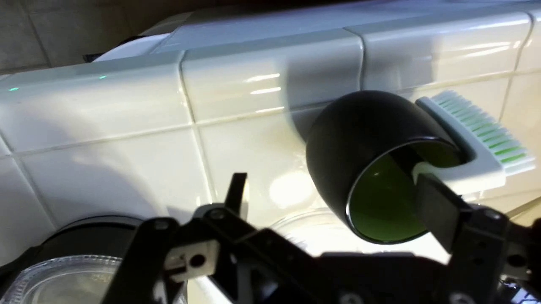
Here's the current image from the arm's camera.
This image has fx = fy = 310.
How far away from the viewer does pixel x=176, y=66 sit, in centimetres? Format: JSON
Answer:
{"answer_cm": 25.3}
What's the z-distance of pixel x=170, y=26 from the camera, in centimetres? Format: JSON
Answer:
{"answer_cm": 72.7}
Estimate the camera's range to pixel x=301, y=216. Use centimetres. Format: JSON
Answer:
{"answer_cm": 34.9}
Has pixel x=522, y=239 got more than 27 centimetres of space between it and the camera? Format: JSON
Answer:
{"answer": false}
